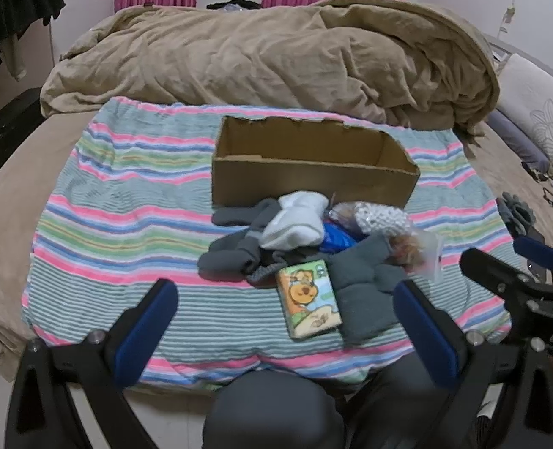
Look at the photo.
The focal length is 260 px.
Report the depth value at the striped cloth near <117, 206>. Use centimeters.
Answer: Roughly 30.2 cm from the viewpoint.
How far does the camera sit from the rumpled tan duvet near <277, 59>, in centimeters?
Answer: Roughly 45.3 cm from the viewpoint.
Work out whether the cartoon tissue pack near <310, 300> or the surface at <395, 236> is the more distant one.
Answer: The surface at <395, 236> sits farther back.
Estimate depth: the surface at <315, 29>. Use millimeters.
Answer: 528 mm.
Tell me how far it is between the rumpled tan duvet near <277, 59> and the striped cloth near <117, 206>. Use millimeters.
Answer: I'd say 409 mm.
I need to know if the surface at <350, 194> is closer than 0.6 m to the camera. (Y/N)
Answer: Y
